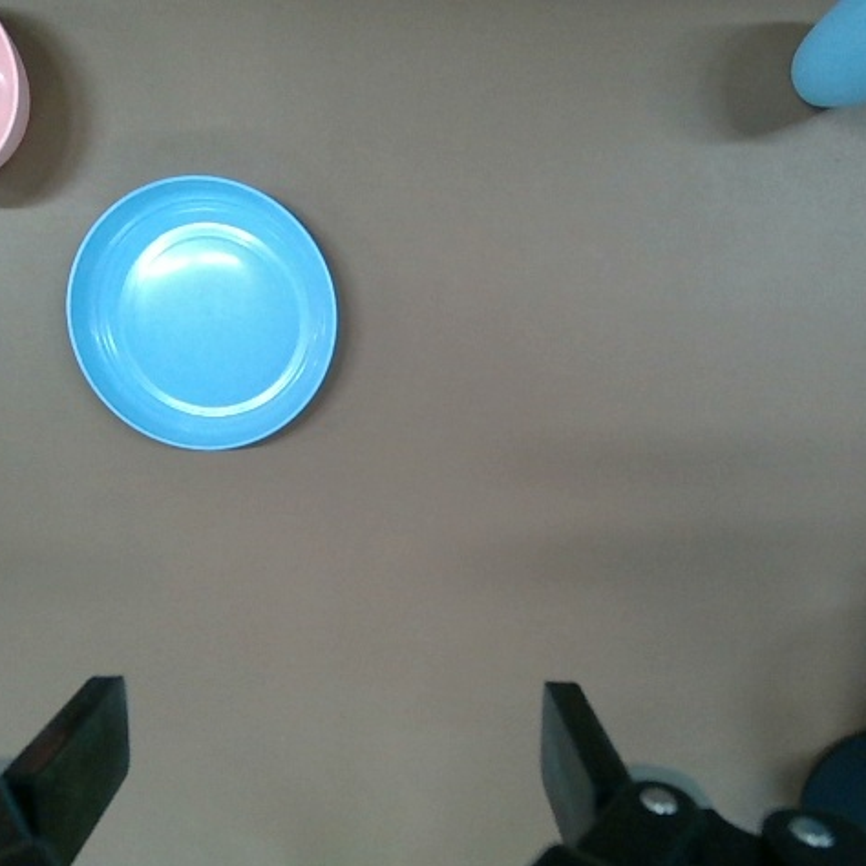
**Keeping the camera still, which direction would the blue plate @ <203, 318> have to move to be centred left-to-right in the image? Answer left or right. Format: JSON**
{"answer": "right"}

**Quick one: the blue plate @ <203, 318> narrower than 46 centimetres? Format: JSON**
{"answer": true}

